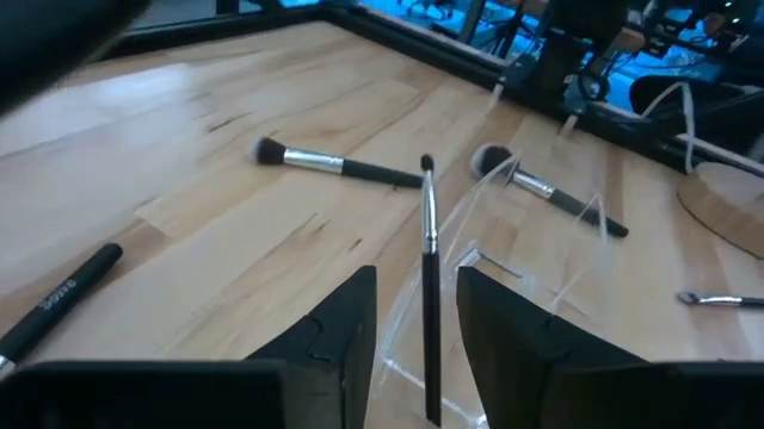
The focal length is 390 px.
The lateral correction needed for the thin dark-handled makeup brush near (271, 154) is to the left.
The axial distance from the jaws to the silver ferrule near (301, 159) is 0.213 m.
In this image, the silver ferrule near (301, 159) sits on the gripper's left.
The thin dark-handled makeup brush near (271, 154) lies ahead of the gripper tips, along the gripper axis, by 0.206 m.
